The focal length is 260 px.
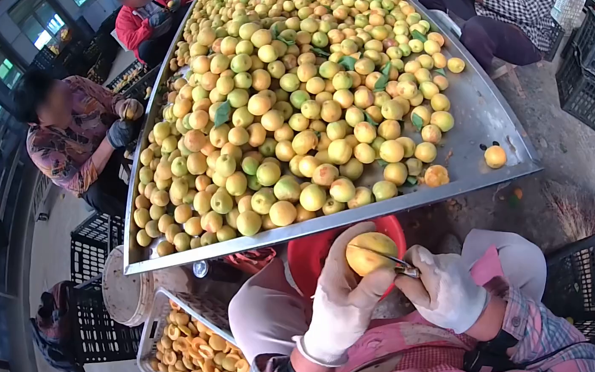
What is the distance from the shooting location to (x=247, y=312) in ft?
1.351

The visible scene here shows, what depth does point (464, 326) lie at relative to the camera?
0.213 m

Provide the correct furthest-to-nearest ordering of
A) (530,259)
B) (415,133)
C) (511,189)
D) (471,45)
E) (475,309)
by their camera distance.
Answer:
(511,189) > (471,45) > (415,133) > (530,259) > (475,309)

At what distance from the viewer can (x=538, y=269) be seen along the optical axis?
289mm

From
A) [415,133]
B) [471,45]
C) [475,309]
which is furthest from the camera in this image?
[471,45]

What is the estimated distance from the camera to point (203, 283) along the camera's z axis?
37.57 inches

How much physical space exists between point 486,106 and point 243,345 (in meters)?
0.778

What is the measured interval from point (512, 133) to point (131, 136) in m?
1.110

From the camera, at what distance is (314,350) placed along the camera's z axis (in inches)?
9.01

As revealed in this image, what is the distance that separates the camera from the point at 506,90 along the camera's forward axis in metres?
0.951

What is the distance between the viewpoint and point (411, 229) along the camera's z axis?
835mm

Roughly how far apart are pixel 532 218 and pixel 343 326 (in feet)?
3.258

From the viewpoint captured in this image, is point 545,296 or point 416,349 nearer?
point 416,349

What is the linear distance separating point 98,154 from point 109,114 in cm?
20.5

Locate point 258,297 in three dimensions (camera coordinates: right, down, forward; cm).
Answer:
(-7.4, 19.7, 43.1)

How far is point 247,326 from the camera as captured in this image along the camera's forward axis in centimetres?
40.0

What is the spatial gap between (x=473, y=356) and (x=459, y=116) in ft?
1.712

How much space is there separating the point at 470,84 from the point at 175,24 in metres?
1.846

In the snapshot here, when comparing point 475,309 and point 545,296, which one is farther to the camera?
point 545,296

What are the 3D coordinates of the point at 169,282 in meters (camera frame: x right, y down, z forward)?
(-0.473, 0.333, 0.818)

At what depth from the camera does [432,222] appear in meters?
0.811

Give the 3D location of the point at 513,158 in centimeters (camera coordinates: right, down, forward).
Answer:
(49.4, -7.8, 44.7)
